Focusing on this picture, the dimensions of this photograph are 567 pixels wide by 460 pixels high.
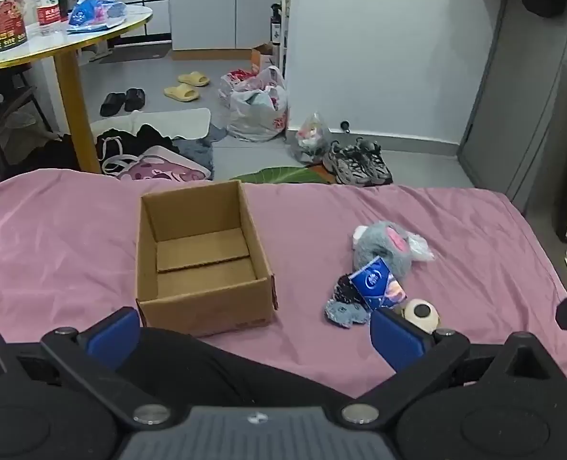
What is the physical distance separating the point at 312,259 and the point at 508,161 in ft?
3.869

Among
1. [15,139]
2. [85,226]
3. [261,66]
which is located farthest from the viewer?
[261,66]

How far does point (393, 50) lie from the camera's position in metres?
1.285

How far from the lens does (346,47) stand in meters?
1.292

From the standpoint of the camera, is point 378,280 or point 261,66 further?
point 261,66

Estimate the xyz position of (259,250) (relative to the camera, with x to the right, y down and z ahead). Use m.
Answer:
(-0.028, 0.024, 0.410)

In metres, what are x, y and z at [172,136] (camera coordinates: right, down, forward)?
(-0.492, -0.418, 1.504)

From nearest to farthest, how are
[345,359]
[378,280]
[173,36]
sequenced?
[345,359]
[378,280]
[173,36]

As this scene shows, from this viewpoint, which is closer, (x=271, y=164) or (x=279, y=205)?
(x=279, y=205)

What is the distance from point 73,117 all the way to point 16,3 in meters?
0.423

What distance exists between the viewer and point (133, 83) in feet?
6.493

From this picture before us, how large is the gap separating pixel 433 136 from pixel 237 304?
4.949 feet

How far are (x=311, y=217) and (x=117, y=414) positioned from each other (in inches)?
21.04

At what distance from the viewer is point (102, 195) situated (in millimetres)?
578

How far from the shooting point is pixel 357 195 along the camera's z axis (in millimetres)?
627

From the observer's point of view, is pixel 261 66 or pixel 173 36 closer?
pixel 261 66

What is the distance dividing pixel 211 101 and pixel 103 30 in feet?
3.858

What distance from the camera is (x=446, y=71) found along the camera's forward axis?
1325mm

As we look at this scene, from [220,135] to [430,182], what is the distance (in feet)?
3.145

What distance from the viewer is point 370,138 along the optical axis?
60.92 inches

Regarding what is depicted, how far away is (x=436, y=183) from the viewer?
4.742 feet

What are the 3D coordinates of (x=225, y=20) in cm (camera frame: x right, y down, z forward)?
(-37.0, -143.1, 210.3)

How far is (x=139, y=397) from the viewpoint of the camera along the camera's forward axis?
0.062m
